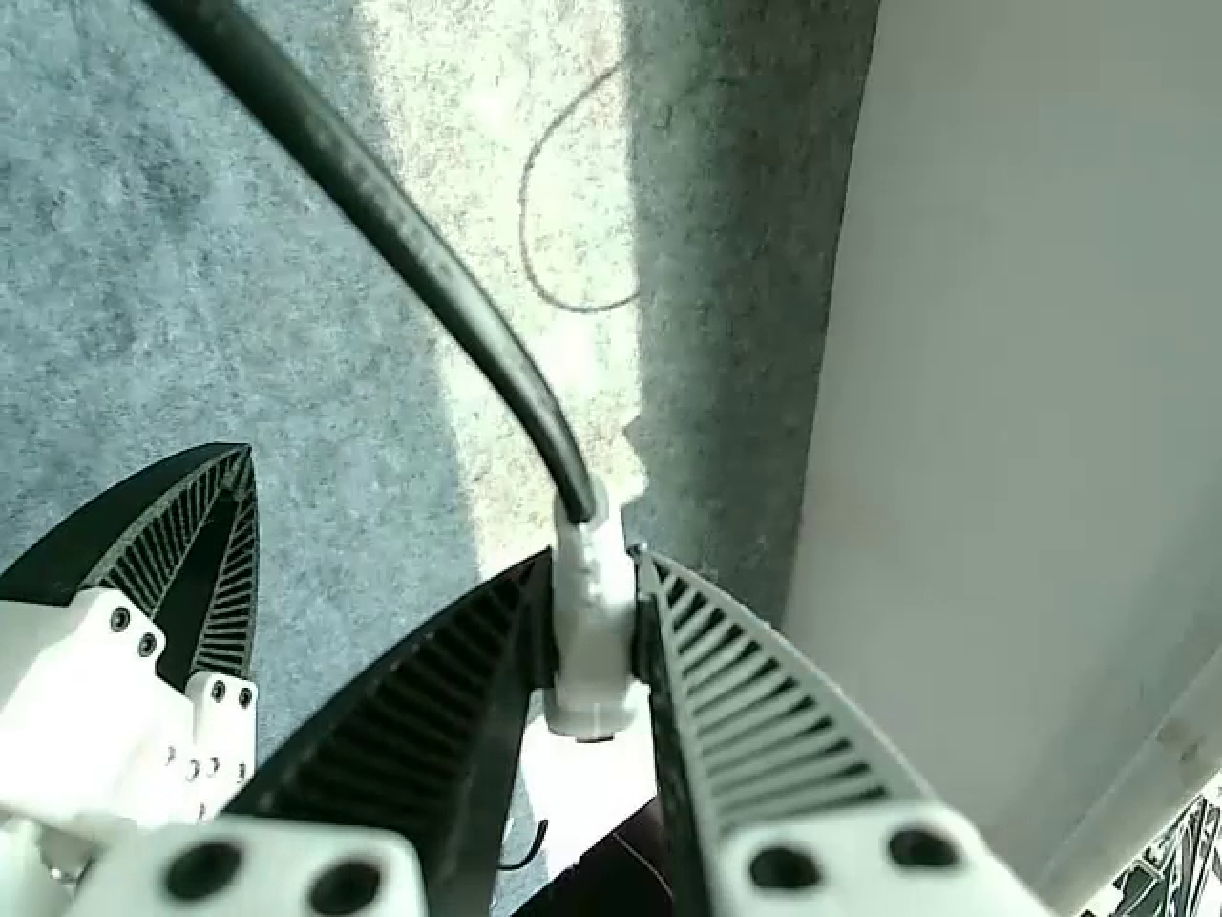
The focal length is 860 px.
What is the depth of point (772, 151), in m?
0.379
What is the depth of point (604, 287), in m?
0.359
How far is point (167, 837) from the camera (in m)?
0.073
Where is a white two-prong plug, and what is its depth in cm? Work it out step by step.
Position in the image: (589, 612)
Edges: (552, 606), (634, 609)
Apparent size = sqrt((634 - 552)**2 + (609 - 606)**2) = 82 px
Actual size ~ 1.1 cm
Depth = focal length * actual size / apparent size = 860 * 1.1 / 82 = 11.5 cm
